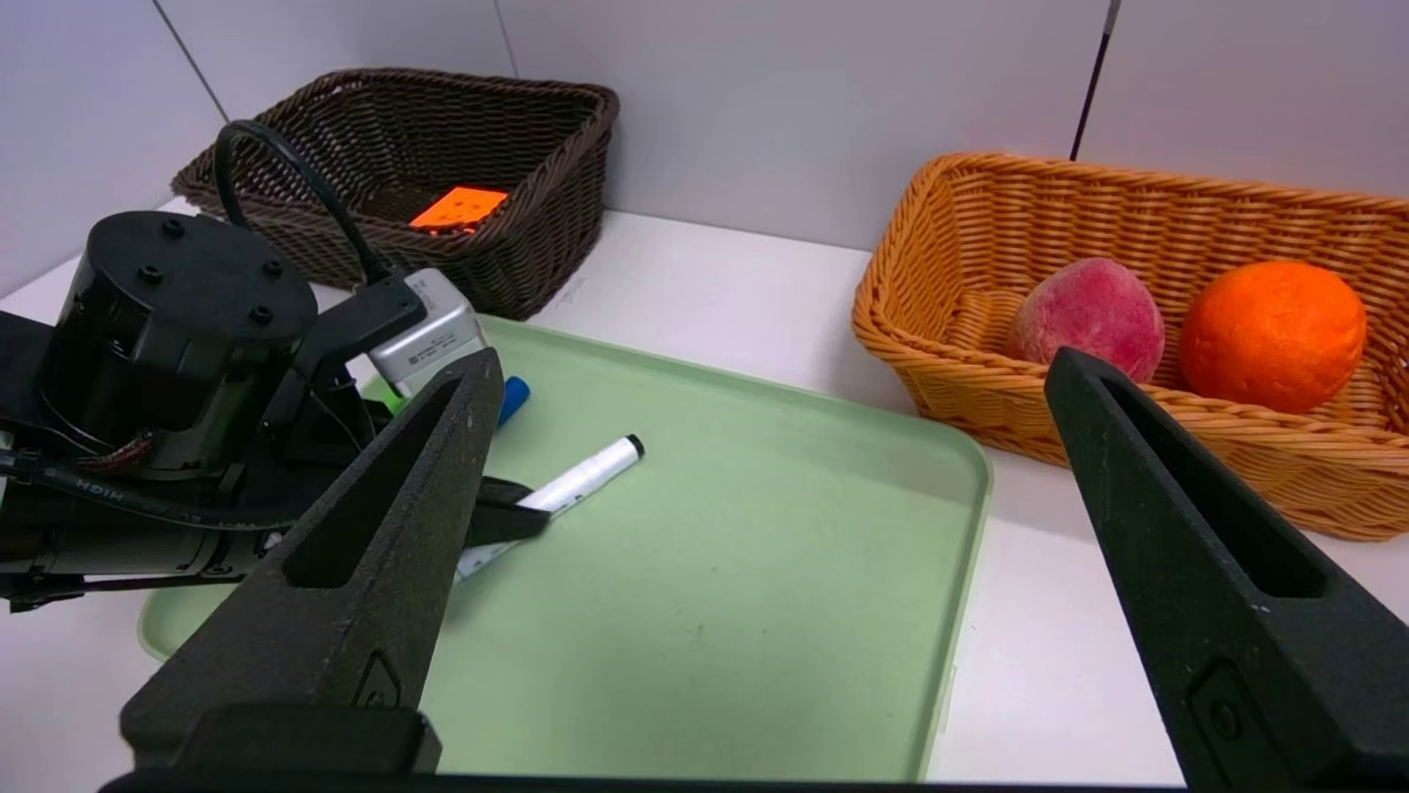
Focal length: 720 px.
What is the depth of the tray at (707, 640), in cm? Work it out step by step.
True size: about 22.3 cm
Edge pixels: (511, 552), (958, 628)
Size in the image = sqrt((958 - 511)^2 + (628 - 552)^2) = 453 px
Distance from the camera = focal length * true size / size in the image = 720 * 22.3 / 453 = 35.4 cm
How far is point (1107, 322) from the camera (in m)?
0.338
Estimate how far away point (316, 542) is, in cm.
8.5
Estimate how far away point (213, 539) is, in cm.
24.2
